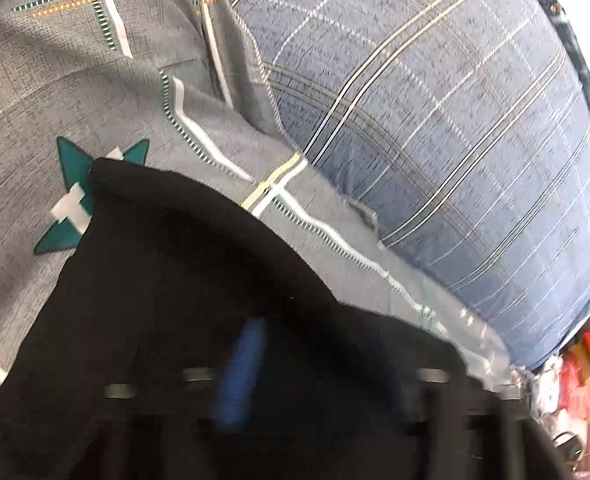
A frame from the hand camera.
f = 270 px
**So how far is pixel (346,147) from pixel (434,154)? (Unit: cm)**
Around 10.1 centimetres

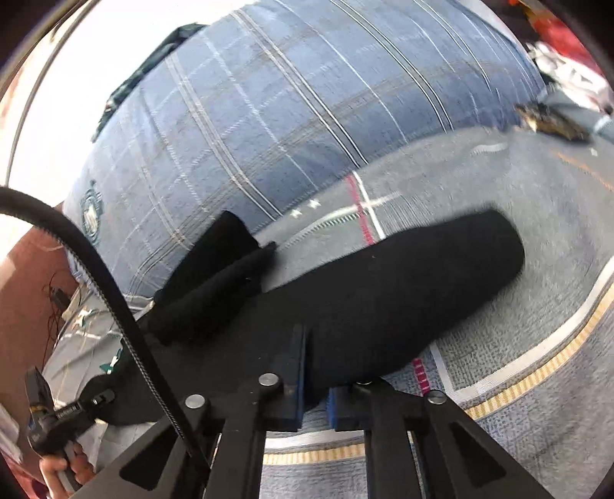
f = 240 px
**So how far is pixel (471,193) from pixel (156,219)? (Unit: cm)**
Around 47.3 centimetres

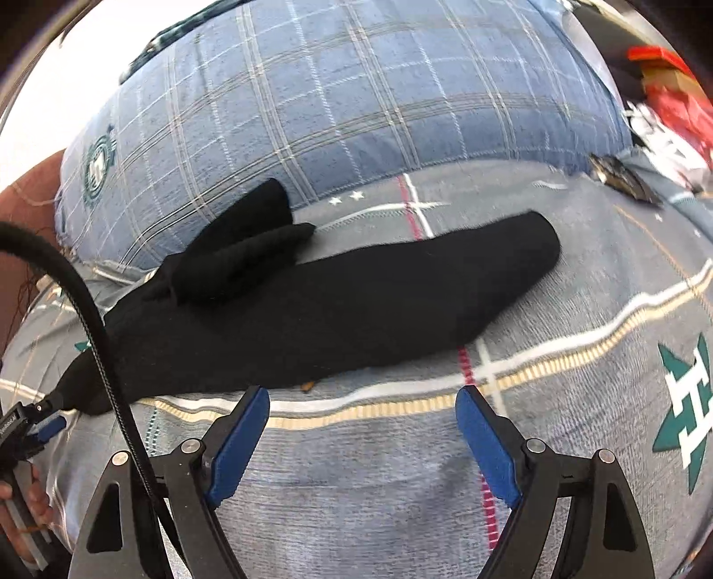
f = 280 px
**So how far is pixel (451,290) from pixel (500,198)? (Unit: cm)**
Around 16.7 centimetres

